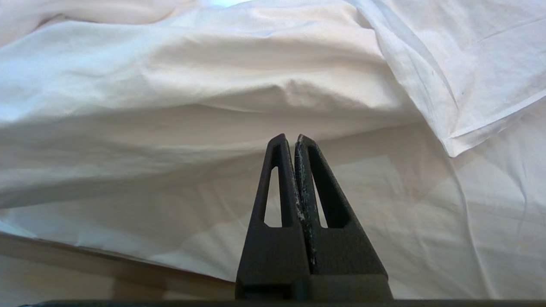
Operator: So how far away from us is the hanging duvet at (191, 128) in this picture?
Robot: Seen from the camera, the hanging duvet at (191, 128) lies at a depth of 21.7cm.
Operator: Is point (107, 113) in excess of 8cm from the lens?
Robot: yes
Operator: Is point (533, 13) in front of point (446, 276), as seen from the camera?
Robot: yes
